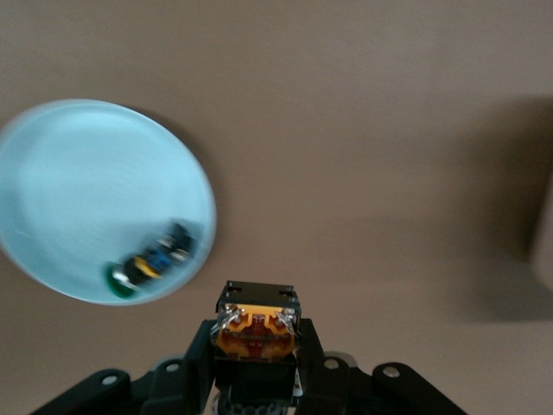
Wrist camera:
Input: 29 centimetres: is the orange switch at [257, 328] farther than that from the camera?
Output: no
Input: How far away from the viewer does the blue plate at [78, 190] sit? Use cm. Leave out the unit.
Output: 29.6
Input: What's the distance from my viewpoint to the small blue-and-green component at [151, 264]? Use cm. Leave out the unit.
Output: 28.8
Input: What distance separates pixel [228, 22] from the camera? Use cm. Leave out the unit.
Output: 26.5
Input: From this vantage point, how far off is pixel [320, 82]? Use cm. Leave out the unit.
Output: 28.6
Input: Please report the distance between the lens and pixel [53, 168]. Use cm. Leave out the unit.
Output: 28.7
